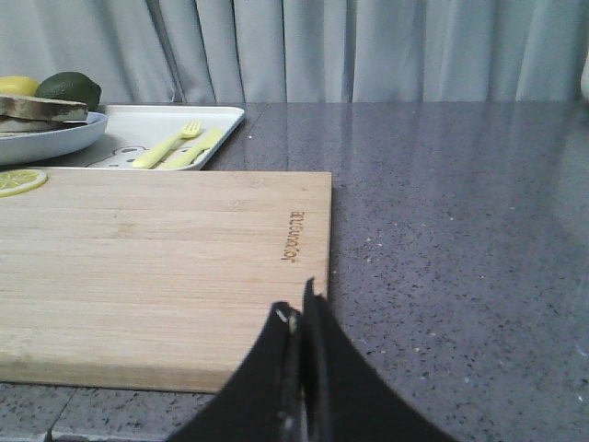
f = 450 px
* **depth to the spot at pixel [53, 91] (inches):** 24
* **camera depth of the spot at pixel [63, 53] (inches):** 30
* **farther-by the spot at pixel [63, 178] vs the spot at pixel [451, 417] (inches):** 9
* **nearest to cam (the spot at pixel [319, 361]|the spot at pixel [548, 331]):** spot at pixel [319, 361]
